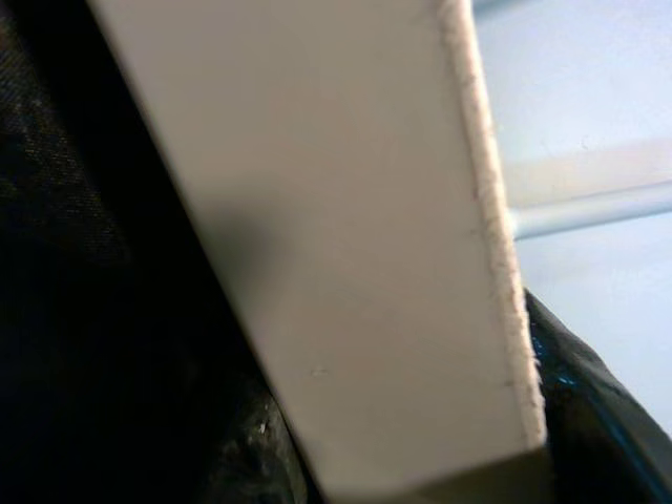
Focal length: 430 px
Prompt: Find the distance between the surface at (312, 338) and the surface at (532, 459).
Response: 3.7 cm

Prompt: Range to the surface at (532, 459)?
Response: 6.3 cm

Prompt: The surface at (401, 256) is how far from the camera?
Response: 5.6 cm

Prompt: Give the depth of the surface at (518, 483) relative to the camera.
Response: 6.4 cm

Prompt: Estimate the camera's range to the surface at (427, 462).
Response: 6.5 cm

